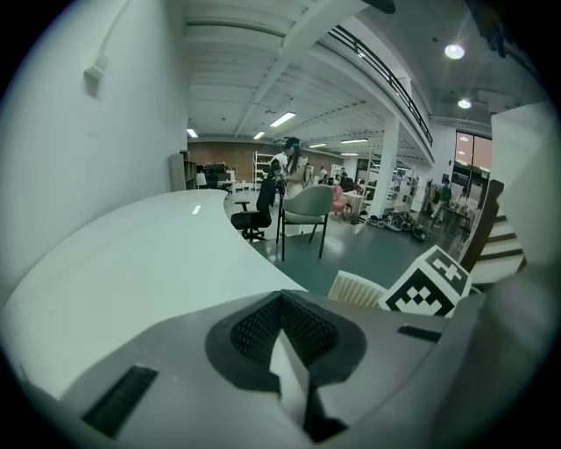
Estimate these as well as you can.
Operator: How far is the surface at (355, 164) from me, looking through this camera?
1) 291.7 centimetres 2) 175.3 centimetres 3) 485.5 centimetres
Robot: 3)
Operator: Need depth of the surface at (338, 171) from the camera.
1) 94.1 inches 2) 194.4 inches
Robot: 2)
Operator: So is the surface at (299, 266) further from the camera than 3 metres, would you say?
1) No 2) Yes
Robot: 1)
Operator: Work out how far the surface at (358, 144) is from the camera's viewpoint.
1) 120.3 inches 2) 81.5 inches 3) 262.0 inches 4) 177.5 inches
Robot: 4)
